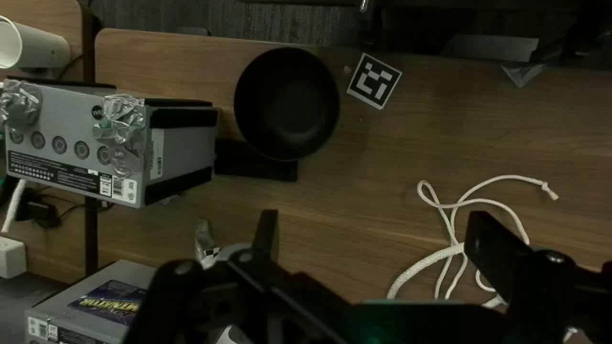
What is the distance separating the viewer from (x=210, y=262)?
64.0 centimetres

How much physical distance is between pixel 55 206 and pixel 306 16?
3.511 ft

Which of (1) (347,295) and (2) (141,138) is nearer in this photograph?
(2) (141,138)

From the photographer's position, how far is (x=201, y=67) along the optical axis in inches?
25.12

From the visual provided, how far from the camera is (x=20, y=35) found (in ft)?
1.984

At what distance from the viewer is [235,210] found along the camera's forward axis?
0.672 metres

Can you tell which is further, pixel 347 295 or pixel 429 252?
pixel 347 295

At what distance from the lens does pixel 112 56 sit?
2.236 ft

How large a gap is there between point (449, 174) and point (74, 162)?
1.851ft

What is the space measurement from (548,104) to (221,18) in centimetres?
131.3

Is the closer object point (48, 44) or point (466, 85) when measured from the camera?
point (466, 85)

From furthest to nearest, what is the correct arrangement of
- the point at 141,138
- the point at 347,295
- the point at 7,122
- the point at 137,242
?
the point at 137,242 → the point at 347,295 → the point at 7,122 → the point at 141,138

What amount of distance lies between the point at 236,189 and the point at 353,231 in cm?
23.0

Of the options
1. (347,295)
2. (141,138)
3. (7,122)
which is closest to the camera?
(141,138)

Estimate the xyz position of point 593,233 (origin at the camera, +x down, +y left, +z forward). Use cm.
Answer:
(8.9, -42.8, 52.5)

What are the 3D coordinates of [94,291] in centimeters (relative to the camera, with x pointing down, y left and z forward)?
(21.2, 38.4, 63.3)

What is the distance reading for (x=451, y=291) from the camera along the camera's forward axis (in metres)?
0.595

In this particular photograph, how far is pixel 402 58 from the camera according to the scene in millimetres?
547

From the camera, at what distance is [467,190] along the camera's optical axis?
55.8 cm

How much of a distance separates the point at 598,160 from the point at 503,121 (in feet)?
0.458

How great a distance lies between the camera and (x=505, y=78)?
1.697ft

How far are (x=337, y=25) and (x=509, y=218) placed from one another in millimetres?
1050

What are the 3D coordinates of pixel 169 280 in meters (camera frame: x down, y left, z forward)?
(0.031, 0.040, 0.102)
